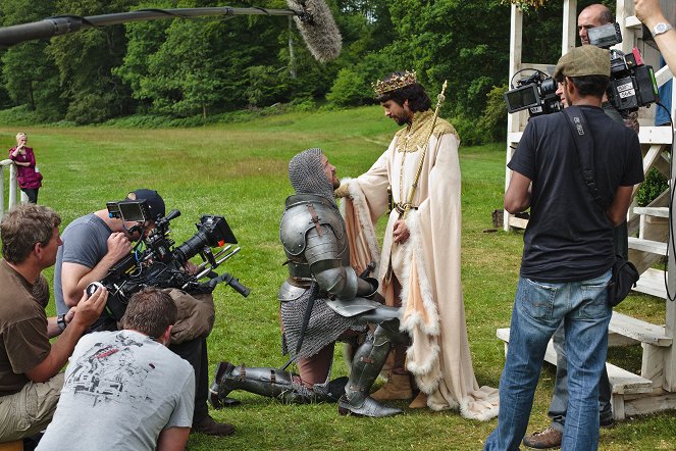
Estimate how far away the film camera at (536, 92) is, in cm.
436.7
